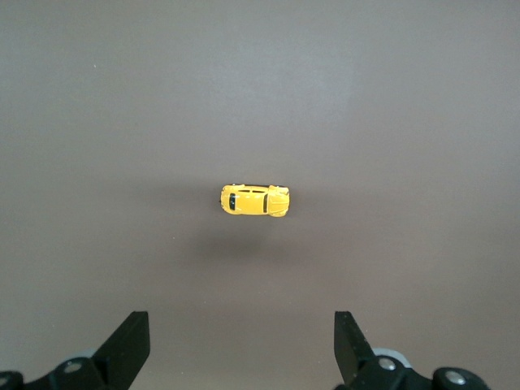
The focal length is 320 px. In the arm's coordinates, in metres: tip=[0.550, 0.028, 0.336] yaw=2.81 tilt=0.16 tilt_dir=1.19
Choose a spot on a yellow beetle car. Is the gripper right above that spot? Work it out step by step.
Yellow beetle car: at (246, 199)
Going straight down, the gripper lands at: (256, 191)
Error right in the image ≈ -0.014 m
Error up in the image ≈ -0.009 m
Image right, in the arm's axes = (cos(yaw), sin(yaw)) = (cos(2.81), sin(2.81)) = (-0.946, 0.326)
Image up, in the arm's axes = (-sin(yaw), cos(yaw)) = (-0.326, -0.946)
Move = error right · image right + error up · image up = -0.014 · (-0.946, 0.326) + (-0.009) · (-0.326, -0.946) = (0.016, 0.004) m
Goal = tip + move = (0.550, 0.028) + (0.016, 0.004) = (0.566, 0.032) m
Length of the move = √(0.016² + 0.004²) = 0.016 m
Lined up (within 0.02 m)? 0.016 < 0.02, so yes
